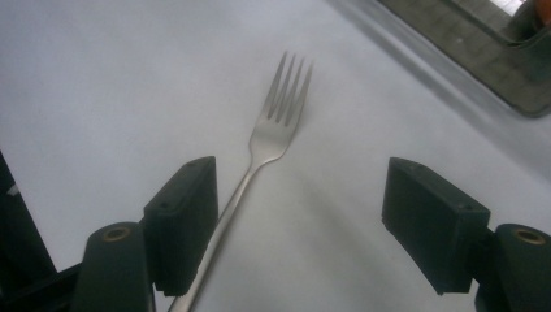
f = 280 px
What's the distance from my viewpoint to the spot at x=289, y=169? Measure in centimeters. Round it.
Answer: around 16 cm
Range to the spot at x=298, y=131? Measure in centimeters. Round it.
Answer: around 17 cm
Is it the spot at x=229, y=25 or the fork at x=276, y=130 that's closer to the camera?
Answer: the fork at x=276, y=130
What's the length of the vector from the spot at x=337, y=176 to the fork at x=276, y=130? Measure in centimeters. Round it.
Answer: around 4 cm
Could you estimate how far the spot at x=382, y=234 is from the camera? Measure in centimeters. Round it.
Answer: around 15 cm
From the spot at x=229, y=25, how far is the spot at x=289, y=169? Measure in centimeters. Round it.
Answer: around 11 cm
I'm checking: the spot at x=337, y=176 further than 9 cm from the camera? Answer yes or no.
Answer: yes
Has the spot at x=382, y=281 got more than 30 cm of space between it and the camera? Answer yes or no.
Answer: no
